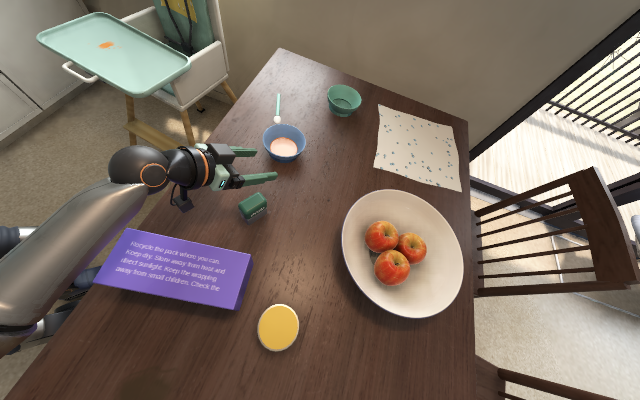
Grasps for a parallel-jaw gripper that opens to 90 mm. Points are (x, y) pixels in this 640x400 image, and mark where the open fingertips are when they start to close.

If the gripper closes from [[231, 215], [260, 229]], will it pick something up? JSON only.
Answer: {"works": false, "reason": "slips"}

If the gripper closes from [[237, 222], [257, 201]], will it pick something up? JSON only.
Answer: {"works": false, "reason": "finger_hits_object"}

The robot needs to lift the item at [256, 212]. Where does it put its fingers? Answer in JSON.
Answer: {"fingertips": [[242, 198], [261, 220]]}

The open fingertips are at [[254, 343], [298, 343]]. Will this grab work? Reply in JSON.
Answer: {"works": true}

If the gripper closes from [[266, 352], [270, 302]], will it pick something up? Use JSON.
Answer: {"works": true}

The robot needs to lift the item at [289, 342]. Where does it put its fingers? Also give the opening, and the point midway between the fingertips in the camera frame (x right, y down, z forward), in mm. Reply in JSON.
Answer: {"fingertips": [[274, 352], [280, 302]], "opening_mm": 90, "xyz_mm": [-88, 260, 468]}

